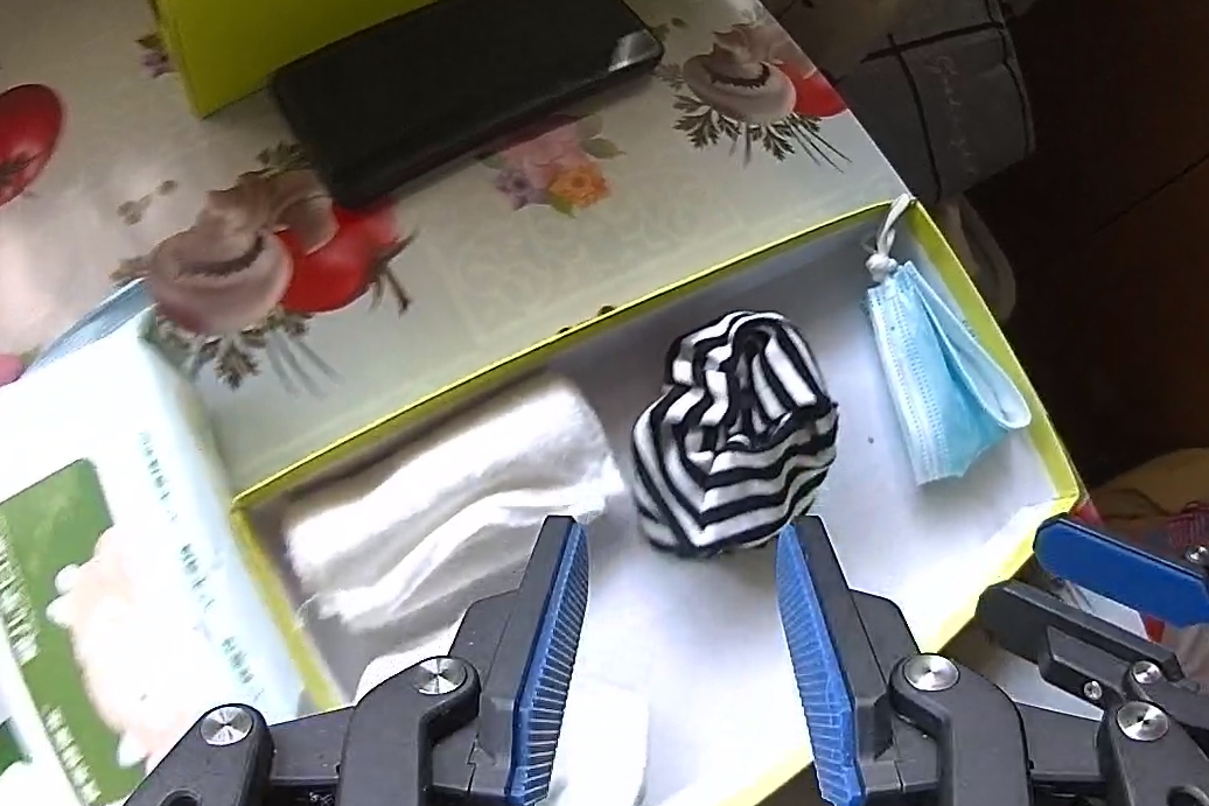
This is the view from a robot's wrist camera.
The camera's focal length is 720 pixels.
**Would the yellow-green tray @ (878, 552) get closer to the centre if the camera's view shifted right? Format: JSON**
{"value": "yes"}

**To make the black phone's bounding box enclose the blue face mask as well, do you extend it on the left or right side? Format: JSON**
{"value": "right"}

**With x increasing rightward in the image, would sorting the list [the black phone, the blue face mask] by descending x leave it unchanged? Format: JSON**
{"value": "no"}

